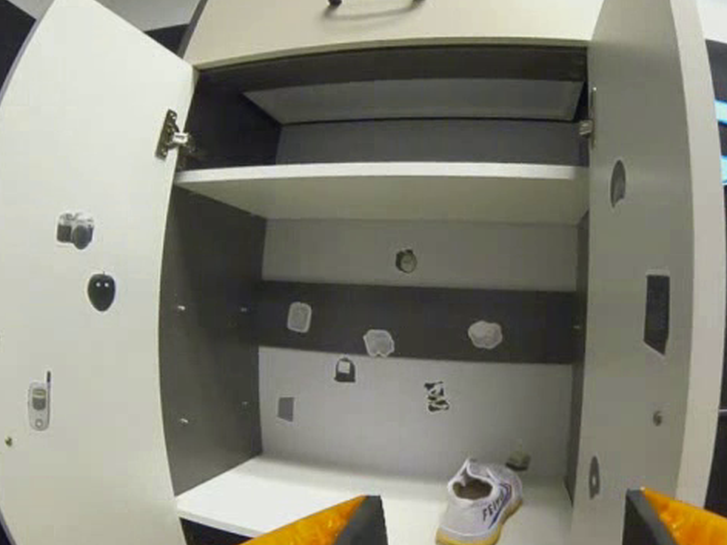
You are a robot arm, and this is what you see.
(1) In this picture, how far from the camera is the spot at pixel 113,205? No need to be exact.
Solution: That's 0.46 m.
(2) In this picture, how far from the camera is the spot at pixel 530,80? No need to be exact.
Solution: That's 0.53 m.
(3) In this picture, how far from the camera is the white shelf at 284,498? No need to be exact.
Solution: That's 0.60 m.
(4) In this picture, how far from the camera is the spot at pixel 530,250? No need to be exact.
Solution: That's 0.71 m.
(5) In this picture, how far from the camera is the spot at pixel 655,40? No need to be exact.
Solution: That's 0.20 m.
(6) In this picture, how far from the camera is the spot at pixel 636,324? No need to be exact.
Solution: That's 0.24 m.
